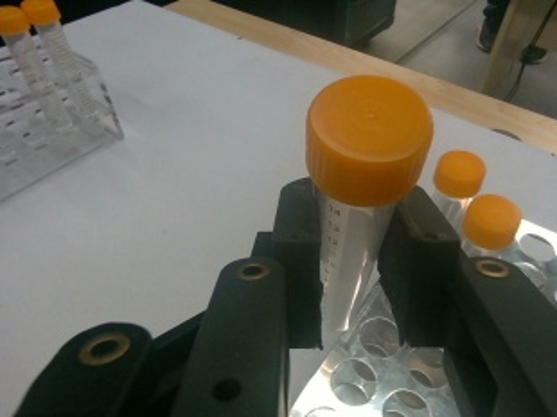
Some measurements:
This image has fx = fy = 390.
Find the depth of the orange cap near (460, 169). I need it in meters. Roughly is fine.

0.17

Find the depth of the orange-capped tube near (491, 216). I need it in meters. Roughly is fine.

0.15

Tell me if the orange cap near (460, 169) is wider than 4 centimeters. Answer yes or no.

No

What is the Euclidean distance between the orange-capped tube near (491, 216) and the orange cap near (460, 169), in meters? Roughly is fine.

0.03

